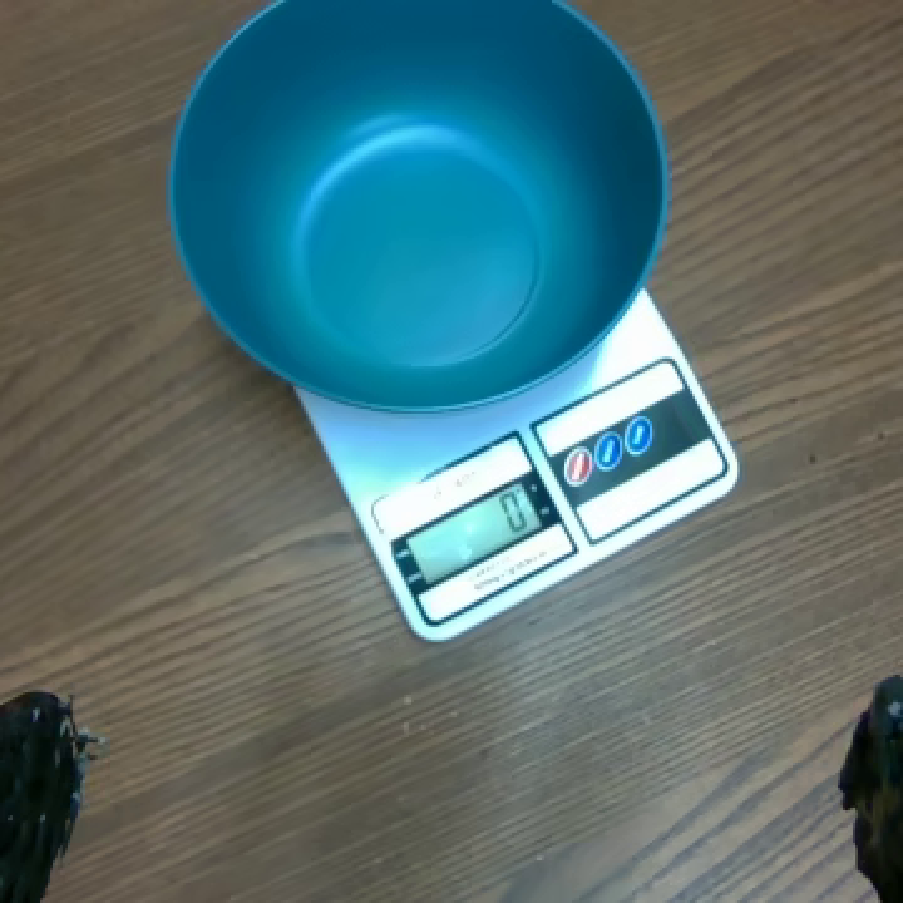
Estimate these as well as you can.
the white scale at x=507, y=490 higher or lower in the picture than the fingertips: higher
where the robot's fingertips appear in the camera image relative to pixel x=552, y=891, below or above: above
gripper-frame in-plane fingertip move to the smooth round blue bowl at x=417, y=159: left 2.4 cm, up 3.2 cm
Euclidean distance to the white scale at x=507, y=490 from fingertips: 23.9 cm
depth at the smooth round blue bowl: 34.4 cm
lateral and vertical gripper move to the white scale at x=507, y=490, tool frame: right 1.4 cm, down 8.8 cm
